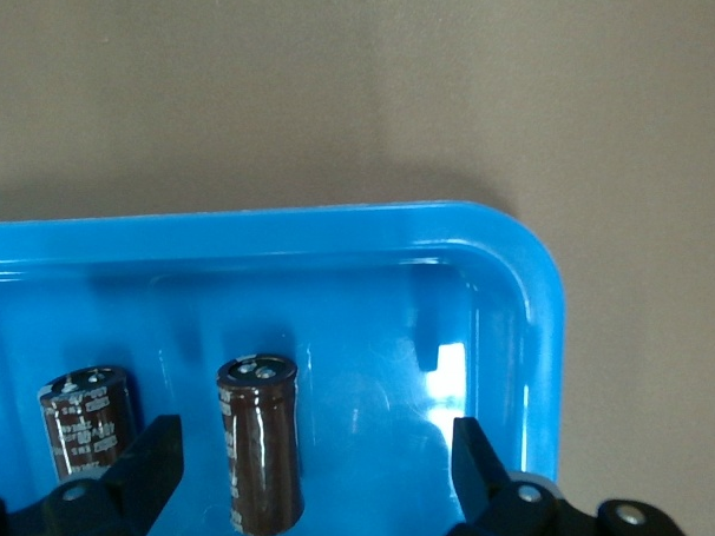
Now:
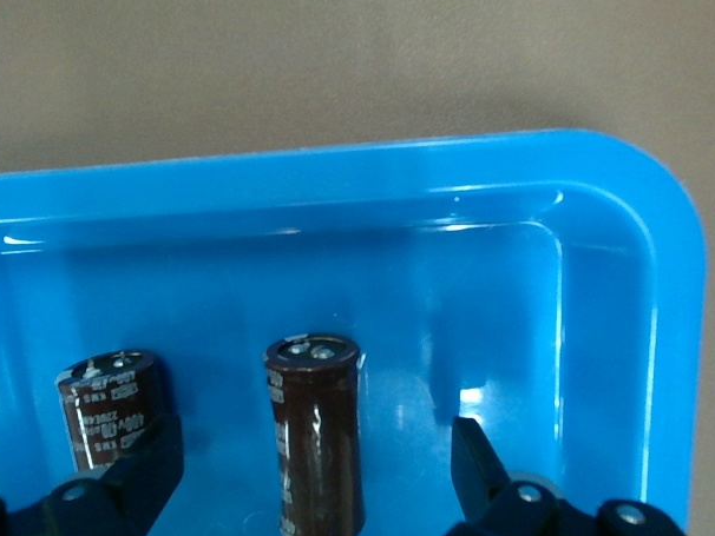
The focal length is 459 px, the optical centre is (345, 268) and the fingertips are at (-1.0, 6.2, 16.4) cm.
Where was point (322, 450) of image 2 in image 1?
[263, 454]
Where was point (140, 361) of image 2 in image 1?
[112, 376]
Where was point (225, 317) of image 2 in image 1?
[186, 338]
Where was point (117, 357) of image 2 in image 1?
[91, 373]
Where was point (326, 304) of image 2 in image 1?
[273, 328]
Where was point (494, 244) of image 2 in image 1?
[415, 281]
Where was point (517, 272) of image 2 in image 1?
[434, 305]
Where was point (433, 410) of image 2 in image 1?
[363, 417]
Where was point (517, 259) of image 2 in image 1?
[434, 294]
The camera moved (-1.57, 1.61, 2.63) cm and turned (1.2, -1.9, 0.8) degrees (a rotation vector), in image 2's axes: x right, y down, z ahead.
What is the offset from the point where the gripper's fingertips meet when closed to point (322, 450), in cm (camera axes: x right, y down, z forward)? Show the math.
In image 1: (263, 454)
Lens distortion: small
Corrected for the turn = (263, 454) rotated by (-1.2, 1.9, -0.8) degrees = (281, 465)
Disparity in x = 281 - 322 = -41 px
Pixels from centre = 281 - 345 = -64 px
Depth = (focal length * move right - pixels from centre * move ahead) / disparity = (459 * (-1.57) - (-64) * 2.63) / (-41) = (-720.63 - (-168.32)) / (-41) = -552.31 / (-41) = 13.5 cm
Right of the camera = (x - centre x) * depth / focal length = (322 - 345) * 13.5 / 459 = -0.7 cm
Down from the camera = (y - centre y) * depth / focal length = (450 - 268) * 13.5 / 459 = 5.4 cm
Offset = (right, down, depth) - fingertips = (-0.7, 5.4, 13.5) - (-1.0, 6.2, 16.4) = (0.3, -0.8, -2.9) cm
Between the fingers? maybe
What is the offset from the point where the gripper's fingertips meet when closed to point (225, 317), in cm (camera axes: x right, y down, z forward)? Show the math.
In image 1: (186, 338)
Lens distortion: small
Corrected for the turn = (186, 338) rotated by (-1.2, 1.9, -0.8) degrees = (203, 349)
Disparity in y = 349 - 317 = 32 px
Pixels from centre = 349 - 268 = 81 px
Depth = (focal length * move down - pixels from centre * move ahead) / disparity = (459 * 1.61 - 81 * 2.63) / 32 = (738.99 - 213.03) / 32 = 525.96 / 32 = 16.4 cm
Right of the camera = (x - centre x) * depth / focal length = (225 - 345) * 16.4 / 459 = -4.3 cm
Down from the camera = (y - centre y) * depth / focal length = (317 - 268) * 16.4 / 459 = 1.8 cm
Offset = (right, down, depth) - fingertips = (-4.3, 1.8, 16.4) - (-1.0, 6.2, 16.4) = (-3.3, -4.4, 0.0) cm
Between the fingers? no
